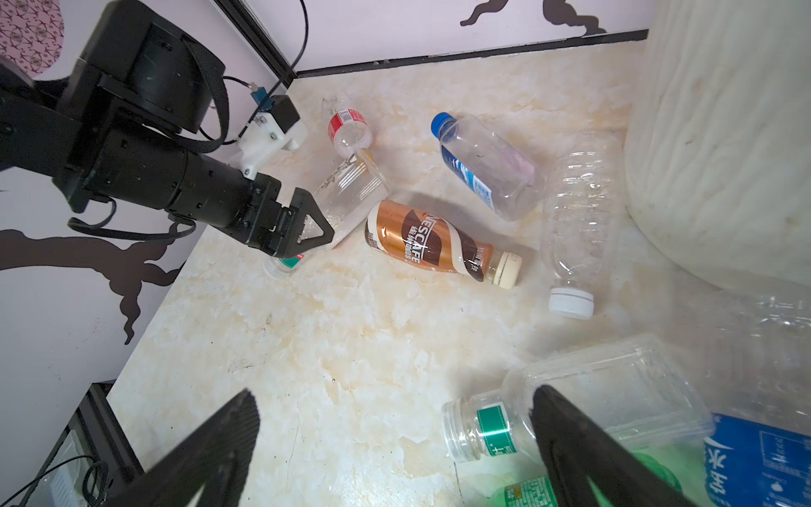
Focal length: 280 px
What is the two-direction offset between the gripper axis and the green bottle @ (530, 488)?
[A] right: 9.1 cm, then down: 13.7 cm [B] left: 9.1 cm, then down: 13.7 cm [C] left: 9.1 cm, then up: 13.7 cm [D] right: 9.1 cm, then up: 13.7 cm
A
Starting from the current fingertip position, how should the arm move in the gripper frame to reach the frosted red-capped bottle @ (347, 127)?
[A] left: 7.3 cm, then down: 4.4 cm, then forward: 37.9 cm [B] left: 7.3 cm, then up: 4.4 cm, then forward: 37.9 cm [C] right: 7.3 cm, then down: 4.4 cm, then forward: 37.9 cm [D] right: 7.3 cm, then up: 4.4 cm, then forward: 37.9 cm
B
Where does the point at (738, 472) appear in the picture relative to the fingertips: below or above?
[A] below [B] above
A
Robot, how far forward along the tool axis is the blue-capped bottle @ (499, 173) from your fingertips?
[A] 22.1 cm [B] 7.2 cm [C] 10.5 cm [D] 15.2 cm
A
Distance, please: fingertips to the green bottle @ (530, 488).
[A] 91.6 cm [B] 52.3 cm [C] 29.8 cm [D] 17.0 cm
D
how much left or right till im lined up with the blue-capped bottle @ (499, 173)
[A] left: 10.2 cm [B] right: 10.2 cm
B
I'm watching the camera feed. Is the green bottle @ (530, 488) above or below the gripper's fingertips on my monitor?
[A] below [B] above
A
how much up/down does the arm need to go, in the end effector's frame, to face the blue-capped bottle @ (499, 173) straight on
up: 2.0 cm
